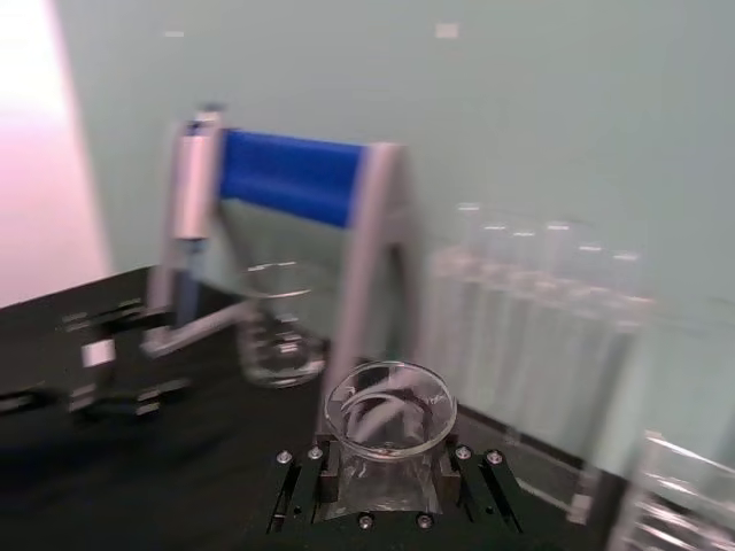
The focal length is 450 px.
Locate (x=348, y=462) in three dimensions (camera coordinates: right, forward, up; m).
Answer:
(-0.005, 0.142, -0.059)

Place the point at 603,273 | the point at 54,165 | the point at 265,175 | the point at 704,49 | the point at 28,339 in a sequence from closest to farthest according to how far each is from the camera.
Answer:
the point at 704,49, the point at 603,273, the point at 265,175, the point at 28,339, the point at 54,165

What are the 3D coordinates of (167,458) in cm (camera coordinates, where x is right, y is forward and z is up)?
(-17.8, 40.4, -16.5)

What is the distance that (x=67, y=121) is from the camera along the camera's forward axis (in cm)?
90.0

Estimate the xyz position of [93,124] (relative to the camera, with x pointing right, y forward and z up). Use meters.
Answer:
(-0.524, 0.867, 0.293)

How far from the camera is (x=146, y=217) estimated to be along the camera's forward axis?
84.5 centimetres

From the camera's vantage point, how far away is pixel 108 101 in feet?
2.62

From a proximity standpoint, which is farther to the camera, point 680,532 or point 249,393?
point 249,393

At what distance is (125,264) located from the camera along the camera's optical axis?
981 millimetres

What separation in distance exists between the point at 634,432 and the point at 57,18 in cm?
108.5

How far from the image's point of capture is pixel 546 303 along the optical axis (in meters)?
0.34

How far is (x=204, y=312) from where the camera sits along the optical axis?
66.4 cm

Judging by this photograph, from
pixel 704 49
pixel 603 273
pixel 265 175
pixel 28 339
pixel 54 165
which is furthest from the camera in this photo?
pixel 54 165

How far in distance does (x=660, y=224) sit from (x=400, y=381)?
0.27 metres

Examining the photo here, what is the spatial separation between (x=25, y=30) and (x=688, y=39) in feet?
3.33

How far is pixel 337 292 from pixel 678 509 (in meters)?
0.40

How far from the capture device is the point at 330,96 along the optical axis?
48.4 cm

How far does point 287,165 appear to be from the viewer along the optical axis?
1.358 feet

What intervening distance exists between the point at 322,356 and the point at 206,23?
1.475 feet

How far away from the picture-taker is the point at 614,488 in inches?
15.30

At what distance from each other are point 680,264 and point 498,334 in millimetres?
162

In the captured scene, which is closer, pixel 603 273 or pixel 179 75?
pixel 603 273

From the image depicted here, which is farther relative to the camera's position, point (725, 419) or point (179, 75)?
point (179, 75)
